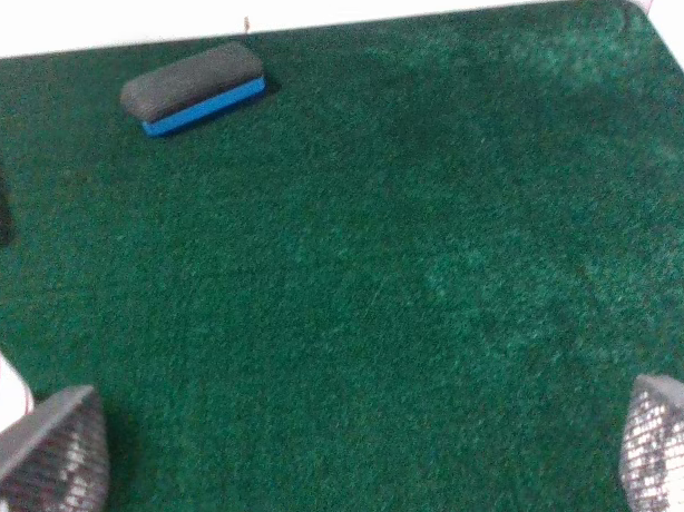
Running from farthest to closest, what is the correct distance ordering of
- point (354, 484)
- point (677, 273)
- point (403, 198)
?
point (403, 198), point (677, 273), point (354, 484)

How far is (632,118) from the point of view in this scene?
56.4cm

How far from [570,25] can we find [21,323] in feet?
1.770

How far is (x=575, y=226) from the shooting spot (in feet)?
1.625

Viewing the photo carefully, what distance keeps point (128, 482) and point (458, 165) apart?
12.95 inches

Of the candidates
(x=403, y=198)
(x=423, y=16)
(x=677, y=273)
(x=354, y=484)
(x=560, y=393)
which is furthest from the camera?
(x=423, y=16)

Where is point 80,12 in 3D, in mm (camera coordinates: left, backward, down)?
(242, -635, -225)

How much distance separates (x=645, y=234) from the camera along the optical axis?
48.8 centimetres

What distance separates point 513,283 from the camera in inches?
18.35

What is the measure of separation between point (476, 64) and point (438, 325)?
0.284 m

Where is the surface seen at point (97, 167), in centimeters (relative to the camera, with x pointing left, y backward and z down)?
(19.7, -55.2, -7.2)

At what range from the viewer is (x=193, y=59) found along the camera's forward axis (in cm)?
59.1

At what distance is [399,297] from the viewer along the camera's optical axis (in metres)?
0.463

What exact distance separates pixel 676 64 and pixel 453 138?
224 mm

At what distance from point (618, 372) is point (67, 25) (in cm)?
56.1

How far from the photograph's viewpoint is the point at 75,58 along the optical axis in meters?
0.641

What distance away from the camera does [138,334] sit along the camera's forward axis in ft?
1.481

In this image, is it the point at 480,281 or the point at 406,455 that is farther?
the point at 480,281

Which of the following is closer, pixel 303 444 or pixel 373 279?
pixel 303 444

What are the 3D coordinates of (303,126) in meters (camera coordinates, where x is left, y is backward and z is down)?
(0.032, -0.574, -0.110)

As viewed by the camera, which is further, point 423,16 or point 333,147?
point 423,16

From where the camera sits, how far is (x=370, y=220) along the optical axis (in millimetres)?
507

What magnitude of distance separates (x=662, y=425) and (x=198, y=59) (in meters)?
0.553
